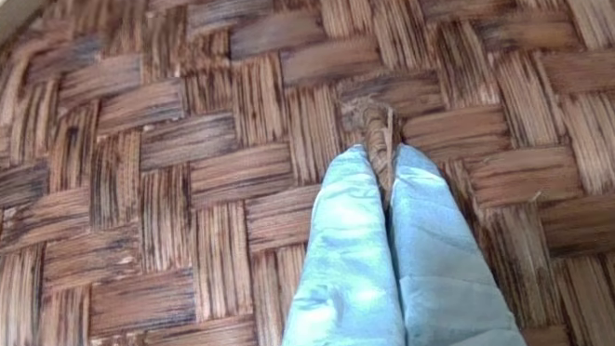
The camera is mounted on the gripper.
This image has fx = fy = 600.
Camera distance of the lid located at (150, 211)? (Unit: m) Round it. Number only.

0.16

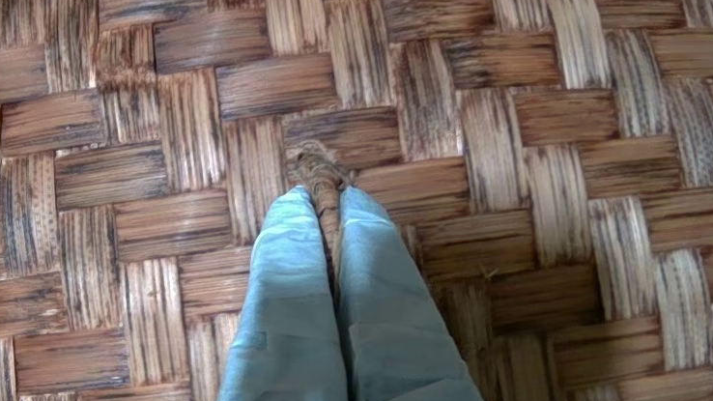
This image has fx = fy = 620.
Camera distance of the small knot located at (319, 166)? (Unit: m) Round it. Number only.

0.15

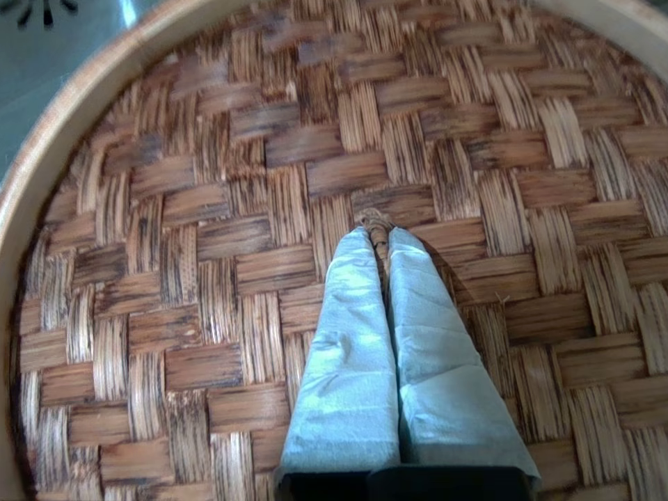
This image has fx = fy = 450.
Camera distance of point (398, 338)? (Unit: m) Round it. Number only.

0.10

